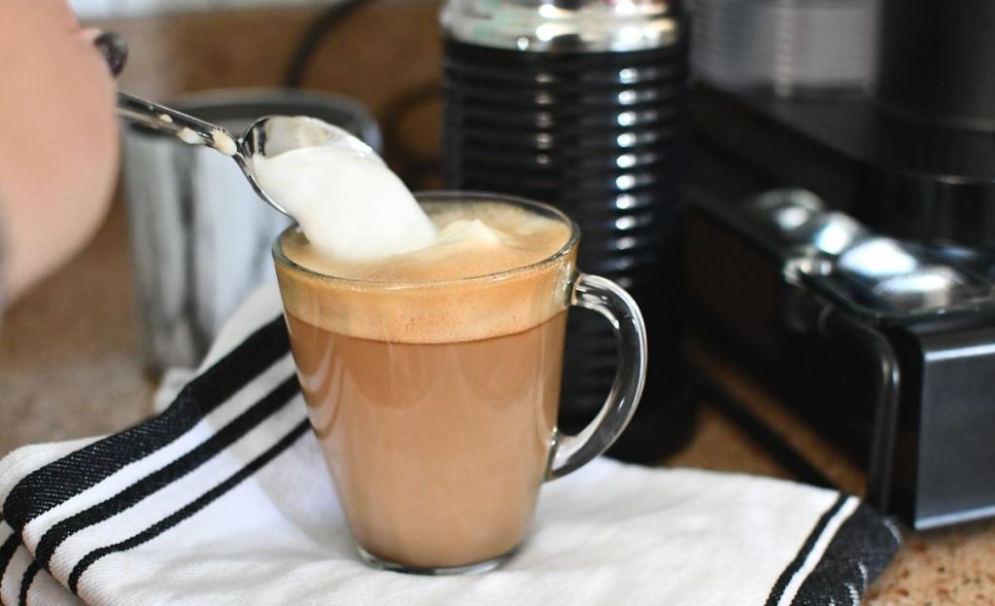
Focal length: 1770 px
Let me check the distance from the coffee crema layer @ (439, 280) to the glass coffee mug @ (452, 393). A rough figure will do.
Around 34 millimetres.

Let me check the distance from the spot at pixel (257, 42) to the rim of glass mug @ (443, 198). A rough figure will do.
Around 290 millimetres.

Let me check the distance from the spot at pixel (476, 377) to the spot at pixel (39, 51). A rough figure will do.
Around 147 millimetres.

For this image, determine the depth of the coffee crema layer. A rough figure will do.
Around 468 millimetres.

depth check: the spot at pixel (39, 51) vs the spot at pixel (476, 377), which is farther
I think the spot at pixel (476, 377).

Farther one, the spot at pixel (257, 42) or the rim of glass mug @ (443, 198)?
Farther: the spot at pixel (257, 42)

